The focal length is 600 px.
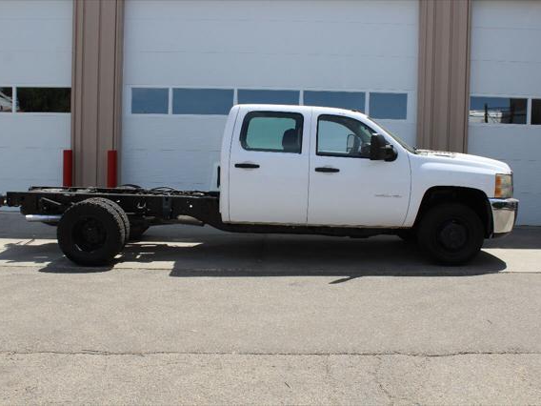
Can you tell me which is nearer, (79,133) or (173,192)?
(173,192)

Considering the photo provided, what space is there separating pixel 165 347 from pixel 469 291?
3.51 metres

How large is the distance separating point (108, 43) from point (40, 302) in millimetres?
7619

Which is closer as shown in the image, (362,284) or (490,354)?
(490,354)

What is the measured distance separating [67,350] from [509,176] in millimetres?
5986

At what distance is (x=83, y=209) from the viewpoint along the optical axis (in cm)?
754

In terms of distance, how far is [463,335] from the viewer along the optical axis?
499 centimetres

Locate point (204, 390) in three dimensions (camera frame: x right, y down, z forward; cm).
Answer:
(-43, 121, 387)

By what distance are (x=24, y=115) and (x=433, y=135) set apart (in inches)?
332

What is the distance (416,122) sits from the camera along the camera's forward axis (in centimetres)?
1217

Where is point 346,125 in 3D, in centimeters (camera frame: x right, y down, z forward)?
(99, -102, 784)

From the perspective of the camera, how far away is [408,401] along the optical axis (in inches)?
147

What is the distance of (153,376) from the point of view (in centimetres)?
407

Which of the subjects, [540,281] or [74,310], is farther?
[540,281]

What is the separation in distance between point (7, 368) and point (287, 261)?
14.5ft

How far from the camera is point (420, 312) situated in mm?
5670

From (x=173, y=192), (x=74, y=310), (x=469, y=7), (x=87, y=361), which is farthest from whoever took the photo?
(x=469, y=7)

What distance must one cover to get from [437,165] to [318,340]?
12.3 feet

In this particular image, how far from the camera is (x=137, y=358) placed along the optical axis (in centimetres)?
438

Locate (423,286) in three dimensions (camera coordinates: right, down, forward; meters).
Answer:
(1.71, 0.93, 6.69)

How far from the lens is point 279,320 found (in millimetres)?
5356

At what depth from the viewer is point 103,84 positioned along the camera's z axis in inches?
476

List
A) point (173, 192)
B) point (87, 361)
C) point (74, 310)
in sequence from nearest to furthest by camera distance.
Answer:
1. point (87, 361)
2. point (74, 310)
3. point (173, 192)
